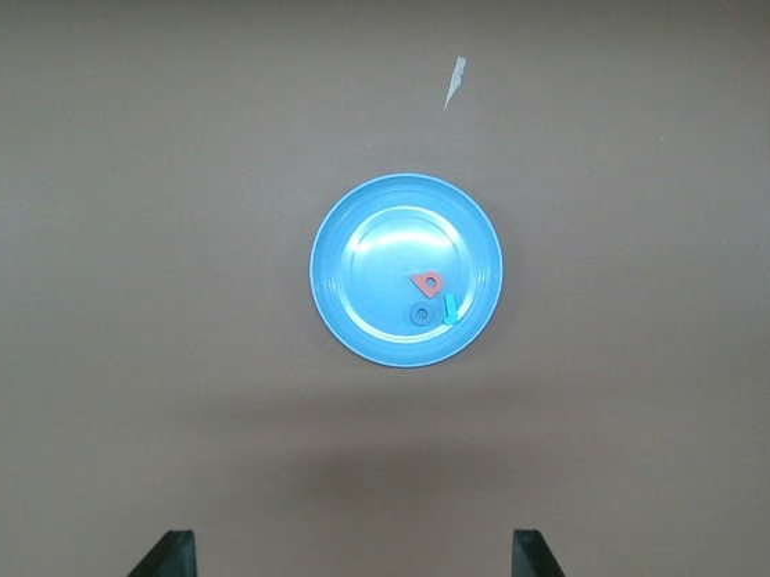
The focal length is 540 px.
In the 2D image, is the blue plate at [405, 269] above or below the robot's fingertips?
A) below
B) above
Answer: B
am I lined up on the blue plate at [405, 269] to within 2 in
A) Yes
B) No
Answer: B
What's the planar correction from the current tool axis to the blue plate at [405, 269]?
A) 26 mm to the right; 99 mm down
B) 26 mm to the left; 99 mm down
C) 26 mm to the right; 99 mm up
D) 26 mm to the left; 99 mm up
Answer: C
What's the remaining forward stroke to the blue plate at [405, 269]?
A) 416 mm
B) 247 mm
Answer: A
